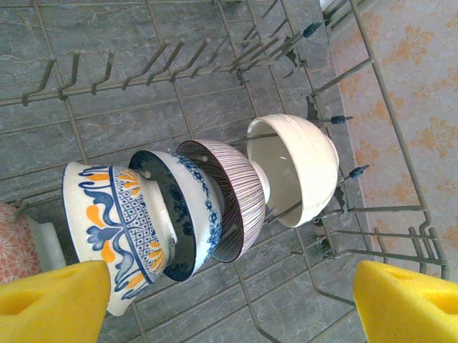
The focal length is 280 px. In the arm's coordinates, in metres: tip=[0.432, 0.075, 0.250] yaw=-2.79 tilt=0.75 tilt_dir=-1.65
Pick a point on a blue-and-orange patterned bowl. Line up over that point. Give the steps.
Blue-and-orange patterned bowl: pixel (119, 224)
Where the gripper would land: (171, 250)
Gap right in the picture ≈ -0.037 m
Gap up in the picture ≈ 0.018 m
Picture right, in the arm's axes = (cos(yaw), sin(yaw)) = (cos(-2.79), sin(-2.79)) = (-0.939, -0.344)
Picture up, in the arm's axes = (-sin(yaw), cos(yaw)) = (0.344, -0.939)
Move = gap right × picture right + gap up × picture up = -0.037 × (-0.939, -0.344) + 0.018 × (0.344, -0.939) = (0.041, -0.004) m
Goal = tip + move = (0.432, 0.075) + (0.041, -0.004) = (0.473, 0.071) m
Length of the move = √(0.041² + (-0.004)²) = 0.041 m
Already lined up (within 0.02 m)? 0.041 ≥ 0.02, so no
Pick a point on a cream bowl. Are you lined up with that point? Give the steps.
Cream bowl: pixel (298, 160)
Where the gripper would land: (171, 250)
Gap right in the picture ≈ 0.097 m
Gap up in the picture ≈ 0.072 m
Picture right, in the arm's axes = (cos(yaw), sin(yaw)) = (cos(-2.79), sin(-2.79)) = (-0.939, -0.344)
Picture up, in the arm's axes = (-sin(yaw), cos(yaw)) = (0.344, -0.939)
Move = gap right × picture right + gap up × picture up = 0.097 × (-0.939, -0.344) + 0.072 × (0.344, -0.939) = (-0.066, -0.101) m
Goal = tip + move = (0.432, 0.075) + (-0.066, -0.101) = (0.366, -0.026) m
Length of the move = √((-0.066)² + (-0.101)²) = 0.121 m
Lined up (within 0.02 m)? 0.121 ≥ 0.02, so no
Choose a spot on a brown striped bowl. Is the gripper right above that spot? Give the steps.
Brown striped bowl: pixel (236, 176)
Where the gripper would land: (171, 250)
Gap right in the picture ≈ 0.041 m
Gap up in the picture ≈ 0.054 m
Picture right, in the arm's axes = (cos(yaw), sin(yaw)) = (cos(-2.79), sin(-2.79)) = (-0.939, -0.344)
Picture up, in the arm's axes = (-sin(yaw), cos(yaw)) = (0.344, -0.939)
Move = gap right × picture right + gap up × picture up = 0.041 × (-0.939, -0.344) + 0.054 × (0.344, -0.939) = (-0.020, -0.065) m
Goal = tip + move = (0.432, 0.075) + (-0.020, -0.065) = (0.412, 0.010) m
Length of the move = √((-0.020)² + (-0.065)²) = 0.068 m
Lined up (within 0.02 m)? 0.068 ≥ 0.02, so no
